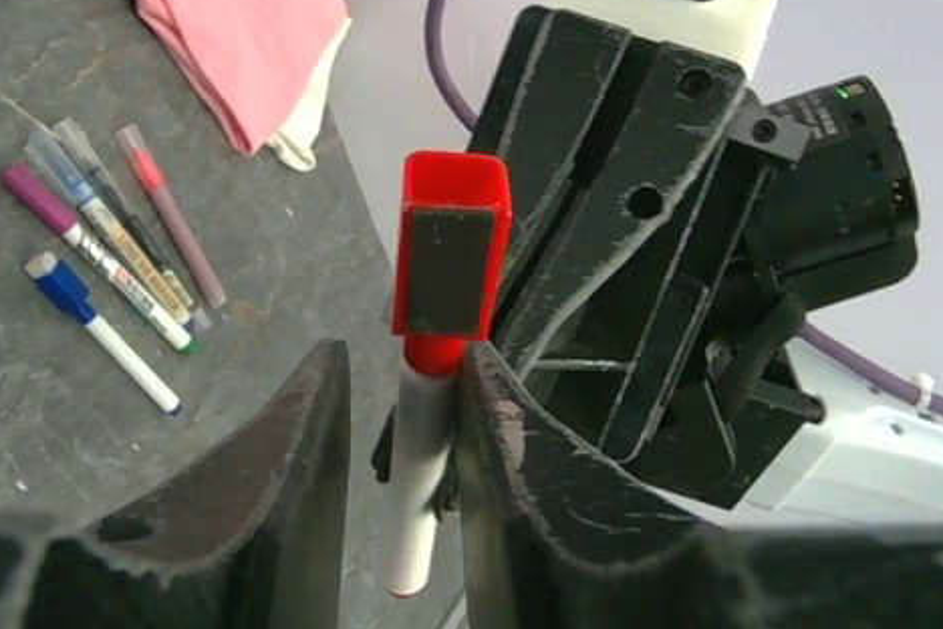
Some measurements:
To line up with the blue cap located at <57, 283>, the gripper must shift left.
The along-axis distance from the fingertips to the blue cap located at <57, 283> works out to 0.169 m.
